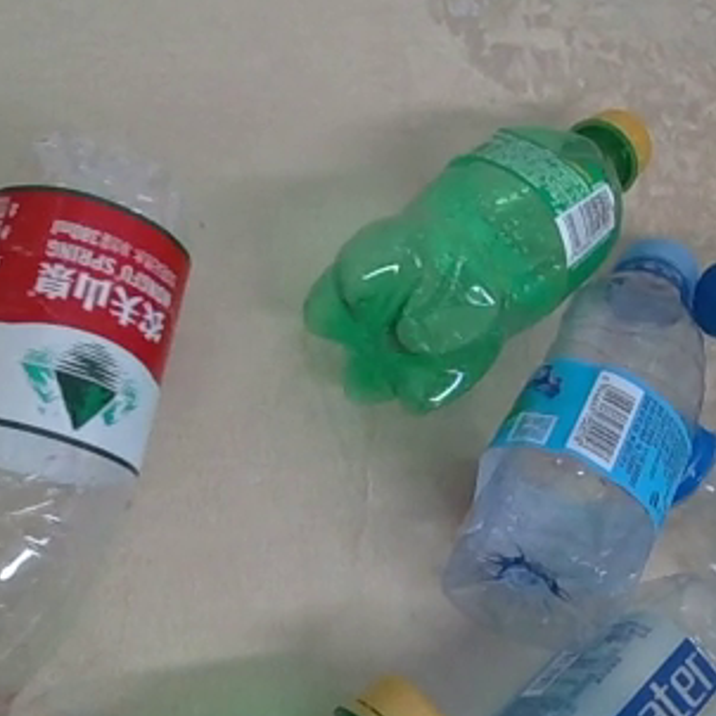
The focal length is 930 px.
Query: width of the green bottle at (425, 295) more than 80 mm? Format: JSON
Result: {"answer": false}
Query: Which way must the green bottle move to reach the red label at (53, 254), left or right? Format: JSON
Result: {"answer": "left"}
